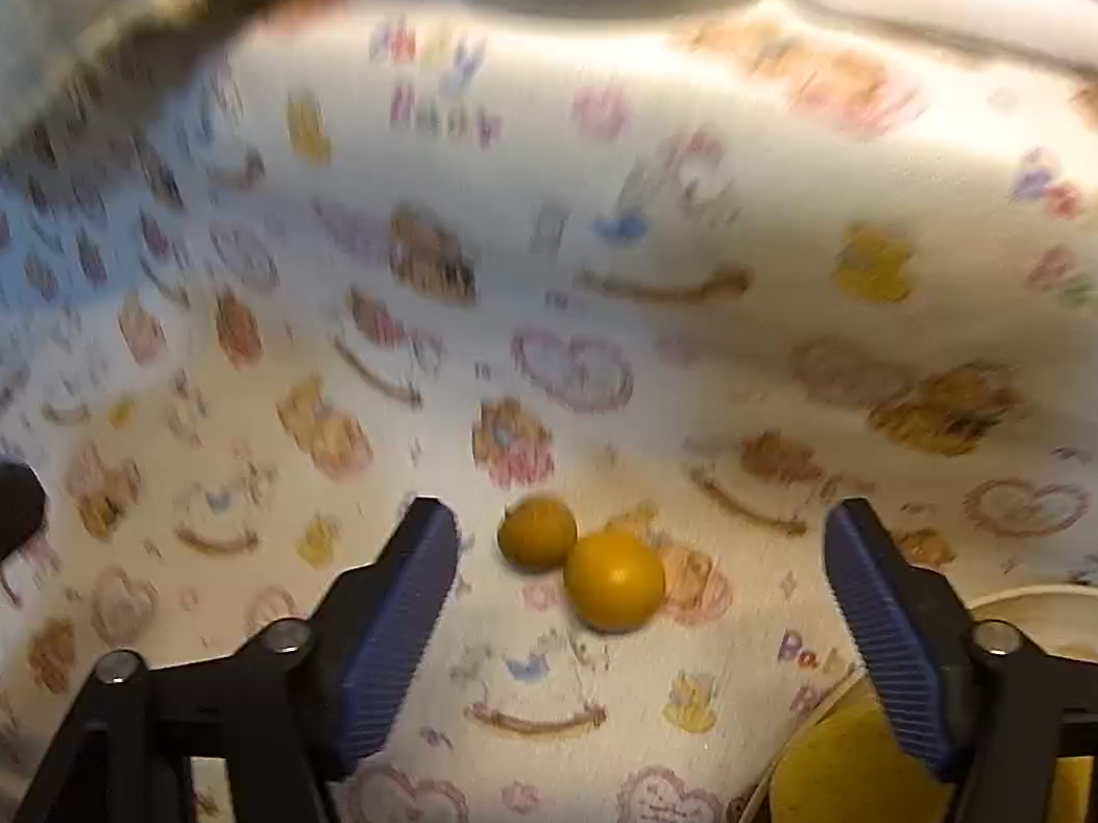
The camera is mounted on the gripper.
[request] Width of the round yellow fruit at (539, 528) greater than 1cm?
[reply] yes
